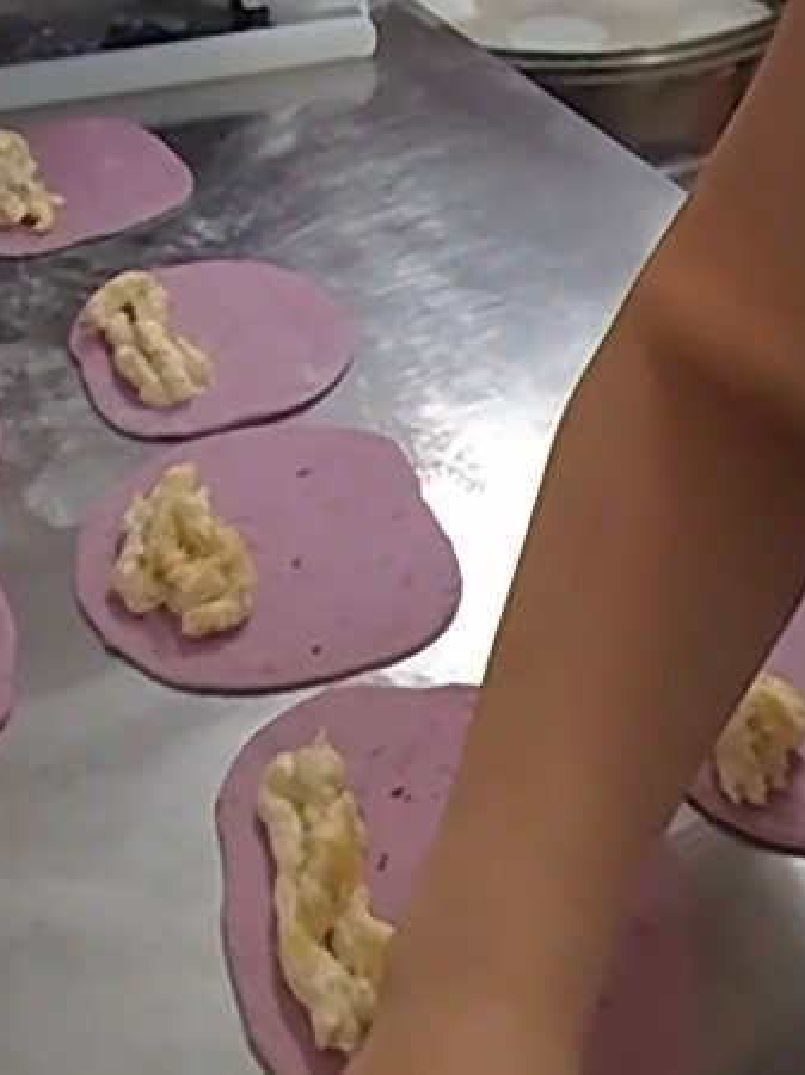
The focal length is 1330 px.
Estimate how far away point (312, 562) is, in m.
0.521
